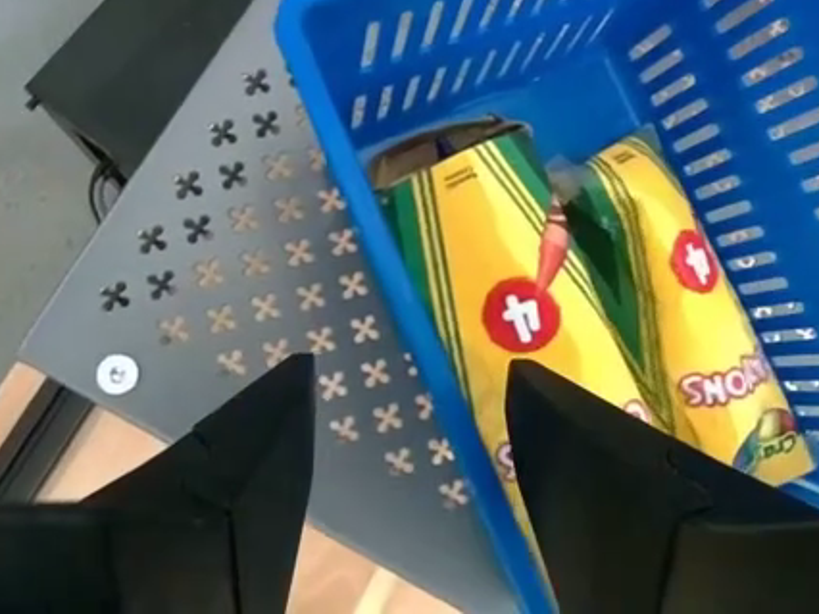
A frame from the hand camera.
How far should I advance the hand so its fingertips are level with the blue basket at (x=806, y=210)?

About 114 mm along the axis.

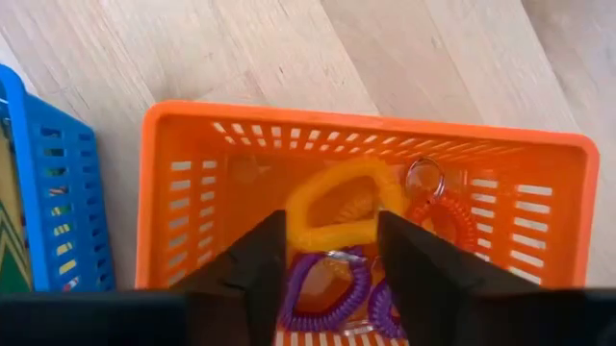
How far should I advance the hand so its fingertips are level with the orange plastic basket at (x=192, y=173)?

About 22 mm along the axis.

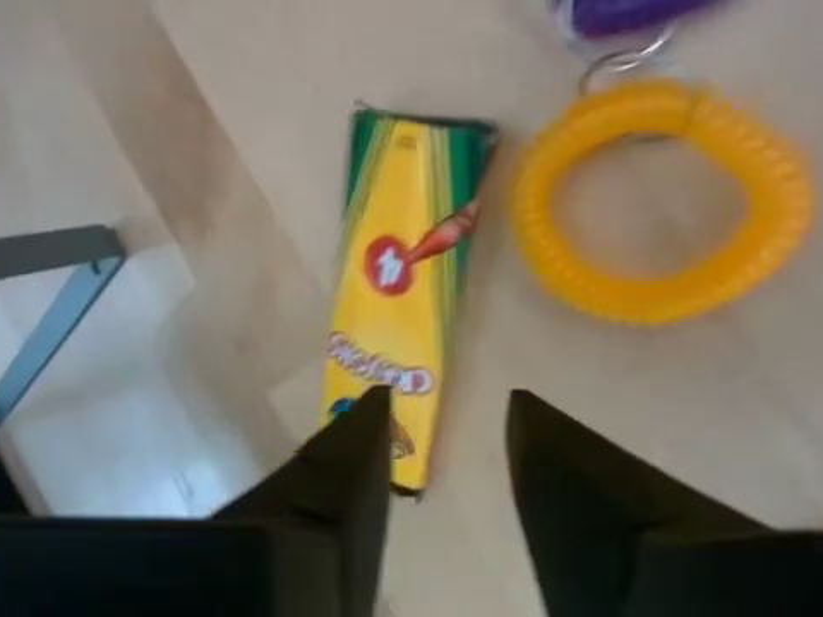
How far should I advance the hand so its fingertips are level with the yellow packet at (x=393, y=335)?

About 44 mm along the axis.

